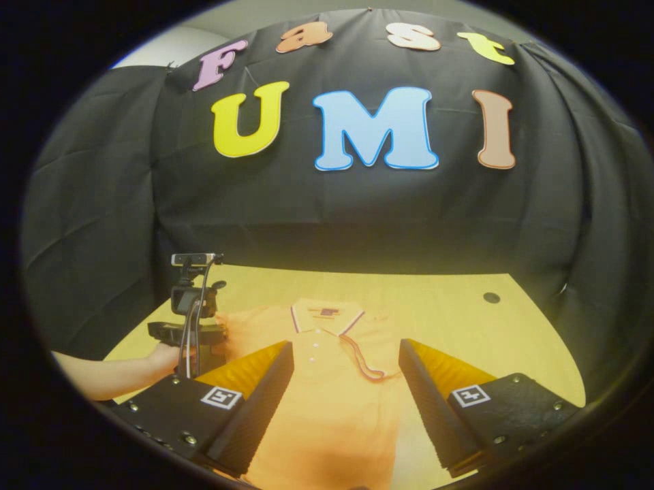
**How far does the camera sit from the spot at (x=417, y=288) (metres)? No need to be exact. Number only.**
0.55

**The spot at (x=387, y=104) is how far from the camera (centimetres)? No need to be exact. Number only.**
48

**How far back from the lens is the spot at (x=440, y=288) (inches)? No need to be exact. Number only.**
21

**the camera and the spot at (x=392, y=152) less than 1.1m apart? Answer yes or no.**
Yes

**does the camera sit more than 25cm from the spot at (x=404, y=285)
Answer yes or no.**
Yes

